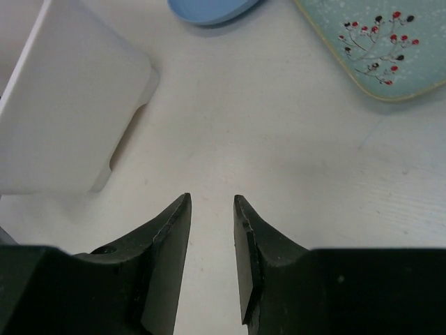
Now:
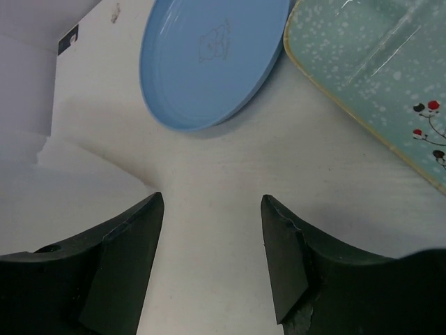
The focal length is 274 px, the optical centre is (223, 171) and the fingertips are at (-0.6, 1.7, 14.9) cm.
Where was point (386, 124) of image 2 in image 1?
[326, 28]
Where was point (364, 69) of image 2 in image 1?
out of view
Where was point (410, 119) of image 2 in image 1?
[340, 30]
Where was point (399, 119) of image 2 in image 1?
[334, 29]
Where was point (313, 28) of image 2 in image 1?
out of view
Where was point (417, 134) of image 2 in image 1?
[341, 38]
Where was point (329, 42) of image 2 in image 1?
out of view
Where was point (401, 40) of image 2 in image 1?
out of view
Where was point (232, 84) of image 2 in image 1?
out of view
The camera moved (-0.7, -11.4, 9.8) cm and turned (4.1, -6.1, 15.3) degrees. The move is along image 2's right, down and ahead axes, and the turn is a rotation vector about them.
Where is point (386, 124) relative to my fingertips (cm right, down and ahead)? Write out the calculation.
Same point in image 1: (326, 28)
Lens distortion: small
Corrected for the turn = (326, 28) rotated by (-4.1, 6.1, -15.3) degrees = (316, 21)
Disparity in y = 21 - 124 = -103 px
Pixels from centre = 21 - 171 = -150 px
Depth = (focal length · move down - pixels from centre · move ahead) / disparity = (274 · (-11.4) - (-150) · 9.8) / (-103) = (-3123.6 - (-1470)) / (-103) = -1653.6 / (-103) = 16.1 cm
Right of the camera ≈ 9.8 cm
Down from the camera ≈ -2.8 cm
From the fingertips = (right, down, depth) - fingertips = (9.8, -2.8, 16.1) - (-0.6, 1.7, 14.9) = (10.4, -4.5, 1.2) cm
Between the fingers? no
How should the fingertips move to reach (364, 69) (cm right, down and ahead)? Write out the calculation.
Same point in image 1: out of view, so can't triangulate
Depth ≈ 17.6 cm
Right of the camera ≈ 9.2 cm
Down from the camera ≈ -6.6 cm
From the fingertips = (right, down, depth) - fingertips = (9.2, -6.6, 17.6) - (-0.6, 1.7, 14.9) = (9.8, -8.3, 2.7) cm
Between the fingers? no
